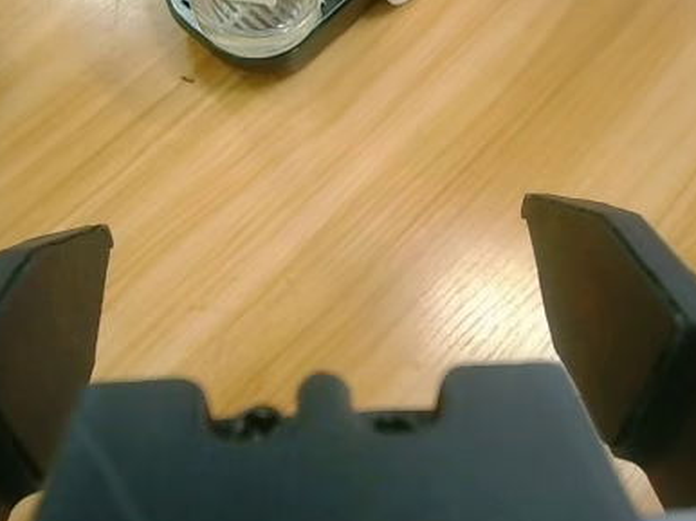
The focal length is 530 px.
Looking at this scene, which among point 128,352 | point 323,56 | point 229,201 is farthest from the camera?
point 323,56

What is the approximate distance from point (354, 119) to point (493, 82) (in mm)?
81

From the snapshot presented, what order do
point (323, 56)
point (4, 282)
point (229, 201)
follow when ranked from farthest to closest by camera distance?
1. point (323, 56)
2. point (229, 201)
3. point (4, 282)

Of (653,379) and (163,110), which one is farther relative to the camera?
(163,110)

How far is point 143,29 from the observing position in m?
0.29

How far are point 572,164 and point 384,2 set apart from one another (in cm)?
13.9

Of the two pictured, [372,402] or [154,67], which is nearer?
[372,402]

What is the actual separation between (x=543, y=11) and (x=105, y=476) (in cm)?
34.4

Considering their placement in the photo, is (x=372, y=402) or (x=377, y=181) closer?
(x=372, y=402)

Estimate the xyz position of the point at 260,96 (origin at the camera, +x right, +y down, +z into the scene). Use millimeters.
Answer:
(-47, -88, 287)

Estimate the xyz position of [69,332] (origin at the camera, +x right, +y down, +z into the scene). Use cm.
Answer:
(-5.2, 1.3, 9.6)

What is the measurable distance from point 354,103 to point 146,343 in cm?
16.4

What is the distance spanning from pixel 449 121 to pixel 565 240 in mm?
201

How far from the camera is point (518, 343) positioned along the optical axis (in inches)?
10.26

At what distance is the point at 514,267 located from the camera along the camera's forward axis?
27.2 cm

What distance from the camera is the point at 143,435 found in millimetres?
52

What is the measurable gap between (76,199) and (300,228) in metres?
0.11

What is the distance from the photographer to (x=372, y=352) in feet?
0.83

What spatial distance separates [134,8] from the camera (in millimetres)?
296

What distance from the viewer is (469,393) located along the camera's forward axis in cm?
5.7

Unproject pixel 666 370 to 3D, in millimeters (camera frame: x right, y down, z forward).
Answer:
(45, 16, 79)

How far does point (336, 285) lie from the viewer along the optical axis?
26.0cm

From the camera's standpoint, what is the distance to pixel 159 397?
0.06 metres
